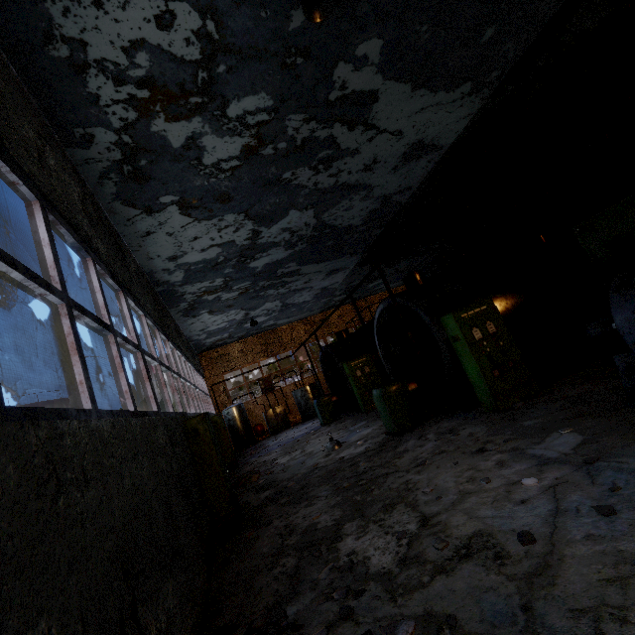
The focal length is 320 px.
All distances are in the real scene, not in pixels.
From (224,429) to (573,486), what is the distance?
13092 millimetres

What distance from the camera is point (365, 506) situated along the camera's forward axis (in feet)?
17.1

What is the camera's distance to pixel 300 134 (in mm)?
6523

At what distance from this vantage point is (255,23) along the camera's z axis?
4.31 m

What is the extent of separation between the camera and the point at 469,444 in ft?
19.7

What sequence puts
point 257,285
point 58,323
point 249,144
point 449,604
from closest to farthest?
1. point 449,604
2. point 58,323
3. point 249,144
4. point 257,285

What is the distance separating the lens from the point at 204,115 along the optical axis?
5305 mm

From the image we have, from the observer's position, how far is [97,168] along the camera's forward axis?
5449 millimetres

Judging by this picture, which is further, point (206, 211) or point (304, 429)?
point (304, 429)

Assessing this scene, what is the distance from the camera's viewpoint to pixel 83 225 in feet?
14.7

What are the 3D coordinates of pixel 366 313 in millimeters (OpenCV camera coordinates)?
(4017, -365, 25969)

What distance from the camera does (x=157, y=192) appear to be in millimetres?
6512

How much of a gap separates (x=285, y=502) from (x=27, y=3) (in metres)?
8.48

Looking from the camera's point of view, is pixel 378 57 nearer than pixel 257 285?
Yes

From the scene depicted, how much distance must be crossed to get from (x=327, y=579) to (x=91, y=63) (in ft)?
22.9

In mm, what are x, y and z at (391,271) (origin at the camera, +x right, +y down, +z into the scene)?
(4896, -3056, 21031)

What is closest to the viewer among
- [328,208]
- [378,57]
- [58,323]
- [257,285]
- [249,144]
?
[58,323]

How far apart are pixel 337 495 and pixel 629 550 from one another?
4.47 metres

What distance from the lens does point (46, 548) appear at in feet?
5.49

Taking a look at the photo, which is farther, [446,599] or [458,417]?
[458,417]

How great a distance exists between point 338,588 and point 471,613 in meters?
1.49

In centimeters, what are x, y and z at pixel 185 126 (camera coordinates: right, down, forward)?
(-223, -322, 535)

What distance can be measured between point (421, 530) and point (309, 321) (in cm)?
2083
